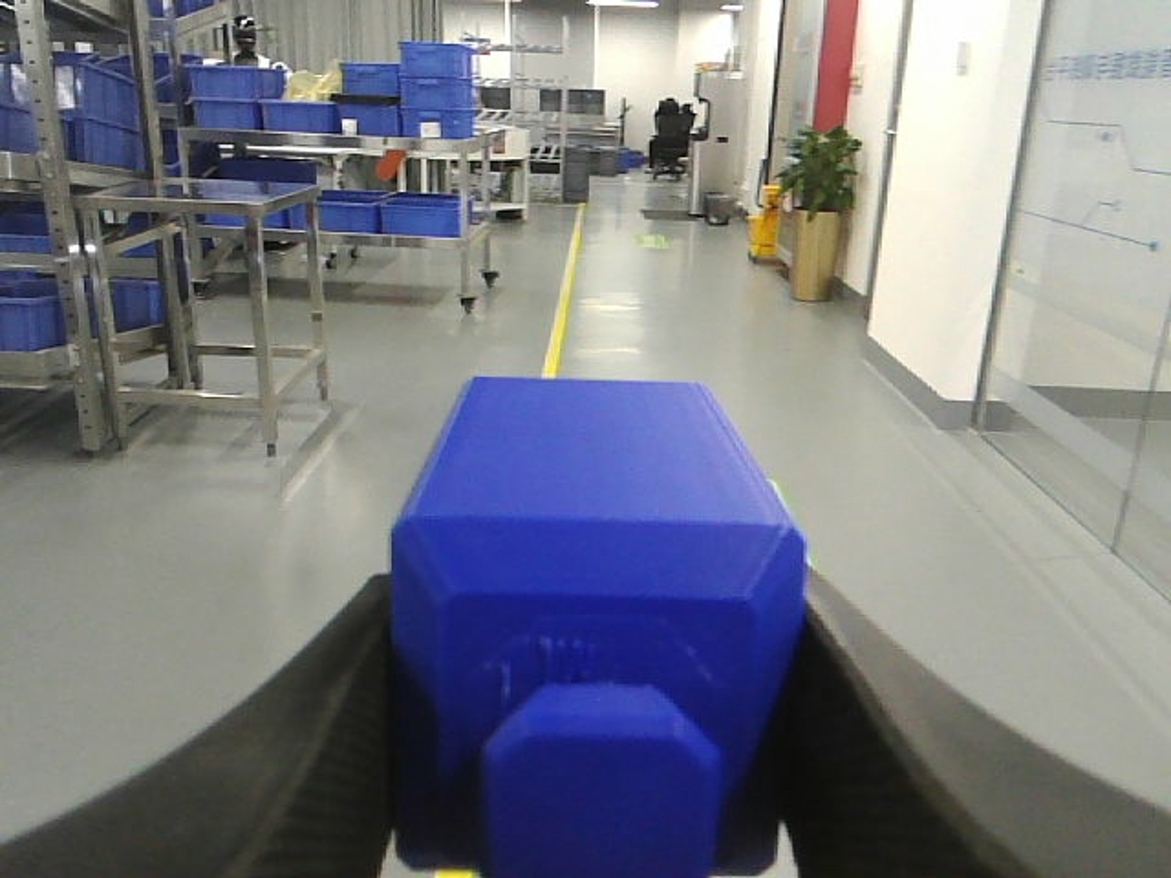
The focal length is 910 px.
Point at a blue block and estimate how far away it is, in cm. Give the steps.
Pixel: (591, 535)
Endpoints: (394, 622), (800, 622)
Apparent size = 800 − 394 = 406 px
True size ≈ 4.5 cm
Depth = focal length × true size ÷ apparent size = 910 × 4.5 ÷ 406 = 10.1 cm
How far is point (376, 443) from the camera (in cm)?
293.7
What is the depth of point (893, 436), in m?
3.23
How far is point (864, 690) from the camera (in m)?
0.09
